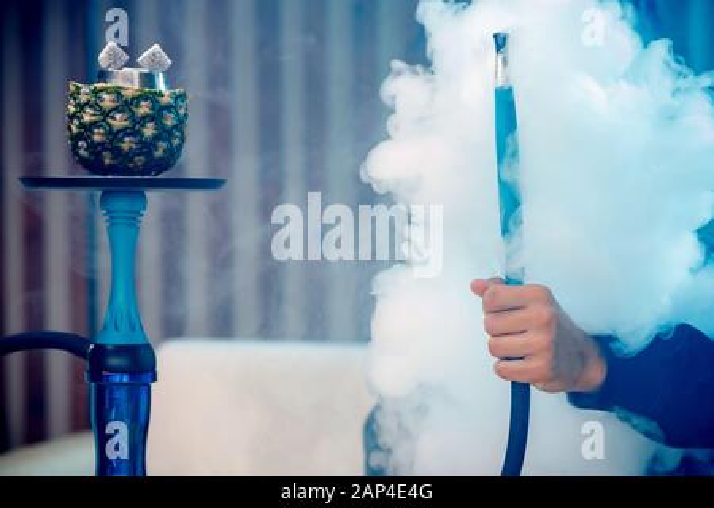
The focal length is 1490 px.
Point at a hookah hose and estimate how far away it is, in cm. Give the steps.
Location: (506, 234)
Edges: (503, 34), (519, 475)
Apparent span = sqrt((519 - 503)^2 + (475 - 34)^2) = 441 px
True span ≈ 43.3 cm
Distance from the camera = focal length * true span / apparent span = 1490 * 43.3 / 441 = 146.3 cm
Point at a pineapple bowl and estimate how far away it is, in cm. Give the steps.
Location: (126, 129)
Edges: (67, 123), (184, 134)
Apparent span = sqrt((184 - 67)^2 + (134 - 123)^2) = 118 px
True span ≈ 11.5 cm
Distance from the camera = focal length * true span / apparent span = 1490 * 11.5 / 118 = 145.2 cm
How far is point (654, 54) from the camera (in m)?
1.809
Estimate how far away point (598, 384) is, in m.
1.676
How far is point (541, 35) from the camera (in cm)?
177.2
